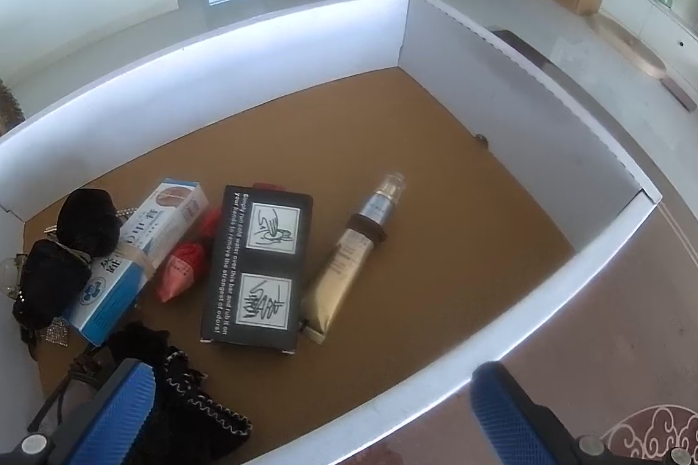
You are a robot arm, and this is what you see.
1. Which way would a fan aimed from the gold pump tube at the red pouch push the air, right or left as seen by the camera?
Left
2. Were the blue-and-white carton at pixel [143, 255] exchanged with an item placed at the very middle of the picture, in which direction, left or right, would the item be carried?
Left
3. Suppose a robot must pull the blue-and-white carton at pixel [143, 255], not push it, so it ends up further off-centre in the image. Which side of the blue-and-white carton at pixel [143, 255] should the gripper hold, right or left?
Left
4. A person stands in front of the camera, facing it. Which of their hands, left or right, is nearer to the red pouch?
Right
